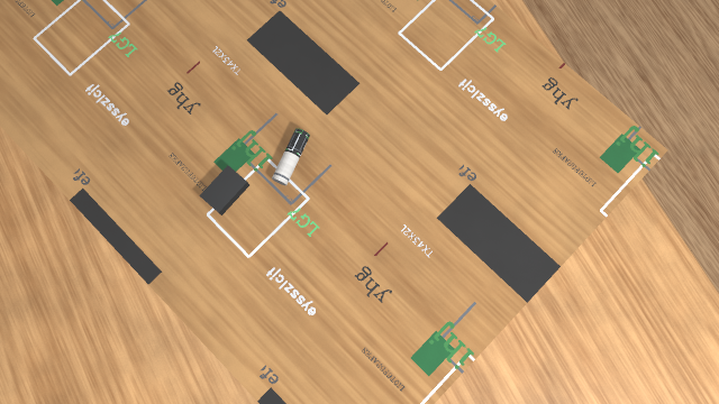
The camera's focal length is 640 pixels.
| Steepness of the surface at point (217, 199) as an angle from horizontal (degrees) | 1° |
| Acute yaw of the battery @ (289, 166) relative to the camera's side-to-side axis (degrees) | 67° |
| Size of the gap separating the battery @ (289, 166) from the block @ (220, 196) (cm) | 2.1 centimeters |
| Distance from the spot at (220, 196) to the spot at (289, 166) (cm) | 6.4 centimeters |
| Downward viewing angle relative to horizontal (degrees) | 77° |
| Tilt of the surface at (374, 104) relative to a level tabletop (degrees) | 0° |
